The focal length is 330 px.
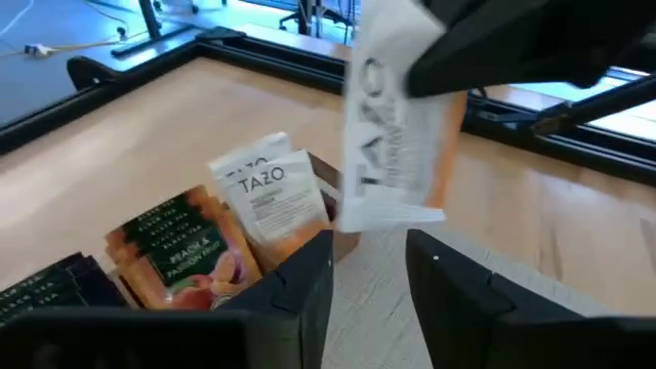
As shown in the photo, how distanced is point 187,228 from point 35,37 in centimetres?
290.5

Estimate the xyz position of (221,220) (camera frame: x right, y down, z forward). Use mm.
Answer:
(-70, 21, 214)

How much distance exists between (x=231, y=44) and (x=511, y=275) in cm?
51.6

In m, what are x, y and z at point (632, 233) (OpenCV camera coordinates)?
(0.290, 0.044, 0.316)

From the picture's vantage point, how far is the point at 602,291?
0.267m

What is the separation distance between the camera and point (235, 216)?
223 mm

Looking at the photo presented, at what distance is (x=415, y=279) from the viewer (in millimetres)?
94

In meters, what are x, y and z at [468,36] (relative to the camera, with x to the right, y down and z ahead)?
(0.041, -0.045, 0.098)

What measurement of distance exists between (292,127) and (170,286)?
25.8cm

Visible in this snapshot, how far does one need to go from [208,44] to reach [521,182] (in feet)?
1.597

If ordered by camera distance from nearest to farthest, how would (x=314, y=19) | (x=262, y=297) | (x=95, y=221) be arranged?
1. (x=262, y=297)
2. (x=95, y=221)
3. (x=314, y=19)

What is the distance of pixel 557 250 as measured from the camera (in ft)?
0.968

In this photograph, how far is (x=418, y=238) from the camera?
97mm

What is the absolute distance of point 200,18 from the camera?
2672 mm

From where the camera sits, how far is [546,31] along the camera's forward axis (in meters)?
0.103

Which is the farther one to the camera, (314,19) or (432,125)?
(314,19)

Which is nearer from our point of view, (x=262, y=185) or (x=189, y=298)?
(x=189, y=298)

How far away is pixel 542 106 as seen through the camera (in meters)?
0.455

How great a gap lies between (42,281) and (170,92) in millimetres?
333

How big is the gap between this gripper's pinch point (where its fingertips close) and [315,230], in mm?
142

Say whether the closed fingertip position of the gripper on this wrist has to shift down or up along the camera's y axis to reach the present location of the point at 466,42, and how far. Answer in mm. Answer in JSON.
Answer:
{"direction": "up", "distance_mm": 62}

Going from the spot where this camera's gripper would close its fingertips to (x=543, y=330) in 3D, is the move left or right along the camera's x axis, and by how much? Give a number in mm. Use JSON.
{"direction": "right", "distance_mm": 21}

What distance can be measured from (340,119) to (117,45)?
8.239 ft

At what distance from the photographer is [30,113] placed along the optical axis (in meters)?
0.355

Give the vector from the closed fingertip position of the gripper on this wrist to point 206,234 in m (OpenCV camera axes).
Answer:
(-0.088, 0.010, 0.097)

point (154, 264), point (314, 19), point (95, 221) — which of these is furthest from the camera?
point (314, 19)

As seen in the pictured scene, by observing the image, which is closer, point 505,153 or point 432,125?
point 432,125
